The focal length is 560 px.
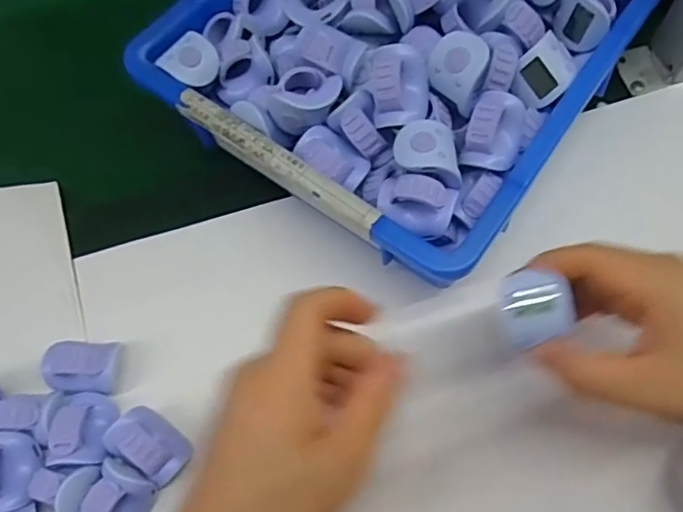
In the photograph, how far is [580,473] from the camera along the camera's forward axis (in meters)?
0.299

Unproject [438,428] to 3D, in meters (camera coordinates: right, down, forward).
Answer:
(0.061, 0.107, 0.332)

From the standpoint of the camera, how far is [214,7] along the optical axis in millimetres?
390

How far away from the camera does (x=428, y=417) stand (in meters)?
0.334

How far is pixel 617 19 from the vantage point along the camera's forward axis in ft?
1.094

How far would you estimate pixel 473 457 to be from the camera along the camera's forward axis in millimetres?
323

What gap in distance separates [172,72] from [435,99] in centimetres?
15.6

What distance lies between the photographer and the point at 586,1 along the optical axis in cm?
32.9

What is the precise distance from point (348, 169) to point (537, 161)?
103 mm

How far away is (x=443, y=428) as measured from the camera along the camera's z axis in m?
0.332

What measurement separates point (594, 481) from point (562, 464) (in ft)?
0.062

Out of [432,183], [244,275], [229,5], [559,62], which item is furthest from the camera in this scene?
[244,275]

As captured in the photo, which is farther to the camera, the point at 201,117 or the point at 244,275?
the point at 244,275

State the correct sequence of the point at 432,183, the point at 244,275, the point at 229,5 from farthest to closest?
the point at 244,275
the point at 229,5
the point at 432,183

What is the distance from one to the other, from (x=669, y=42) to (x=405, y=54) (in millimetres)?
217

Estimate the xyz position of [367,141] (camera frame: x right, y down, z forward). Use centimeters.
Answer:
(1.7, -6.2, 32.3)

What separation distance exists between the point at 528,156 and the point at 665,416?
14.8 centimetres

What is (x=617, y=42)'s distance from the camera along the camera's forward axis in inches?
12.89

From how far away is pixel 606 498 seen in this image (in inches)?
11.37

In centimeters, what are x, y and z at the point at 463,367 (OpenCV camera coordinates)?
(7.7, 7.0, 33.6)

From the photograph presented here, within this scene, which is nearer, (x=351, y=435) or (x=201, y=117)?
(x=351, y=435)

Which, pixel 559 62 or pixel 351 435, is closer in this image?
pixel 351 435

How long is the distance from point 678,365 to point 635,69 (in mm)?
261
